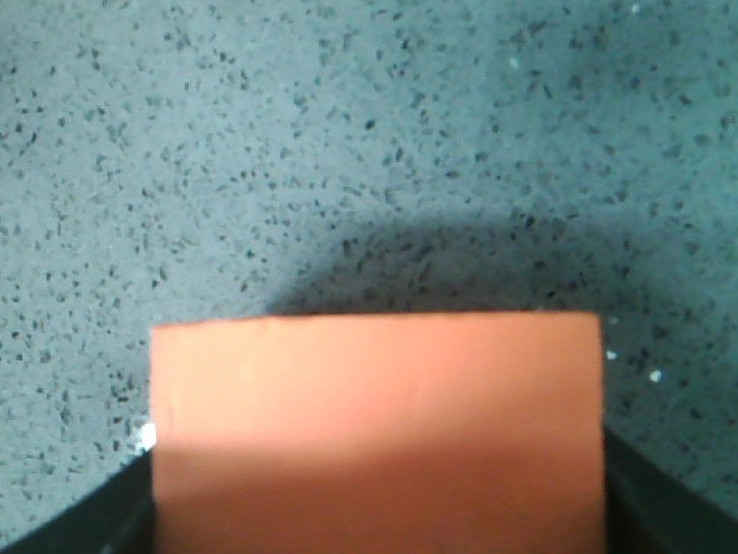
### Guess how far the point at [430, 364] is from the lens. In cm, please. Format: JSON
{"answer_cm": 8.4}

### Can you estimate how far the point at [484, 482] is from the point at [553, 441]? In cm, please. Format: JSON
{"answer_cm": 1.0}

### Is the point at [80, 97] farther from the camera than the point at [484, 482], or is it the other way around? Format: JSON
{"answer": "point at [80, 97]"}

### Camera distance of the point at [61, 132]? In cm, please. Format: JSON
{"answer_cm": 16.0}

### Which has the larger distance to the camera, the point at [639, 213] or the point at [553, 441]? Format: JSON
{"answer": "point at [639, 213]"}

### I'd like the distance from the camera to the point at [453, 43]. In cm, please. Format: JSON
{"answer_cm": 14.9}

